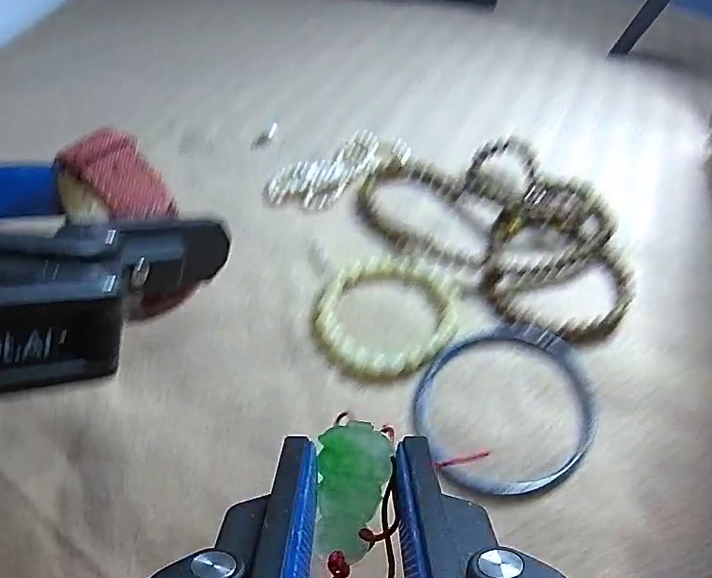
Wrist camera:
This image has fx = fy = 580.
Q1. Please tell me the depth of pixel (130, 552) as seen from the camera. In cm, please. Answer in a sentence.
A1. The estimated depth of pixel (130, 552) from the camera is 18.6 centimetres.

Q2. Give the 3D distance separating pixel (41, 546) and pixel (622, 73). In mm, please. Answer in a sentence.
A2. A string stretched from pixel (41, 546) to pixel (622, 73) would measure 456 millimetres.

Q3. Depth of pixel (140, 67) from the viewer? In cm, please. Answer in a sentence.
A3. Pixel (140, 67) appears at a camera distance of 41.5 centimetres.

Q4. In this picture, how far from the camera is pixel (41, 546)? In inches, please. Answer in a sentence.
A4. The depth of pixel (41, 546) is 7.4 inches.

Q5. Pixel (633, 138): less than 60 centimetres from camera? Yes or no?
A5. Yes

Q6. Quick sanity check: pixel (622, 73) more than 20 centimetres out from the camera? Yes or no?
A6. Yes

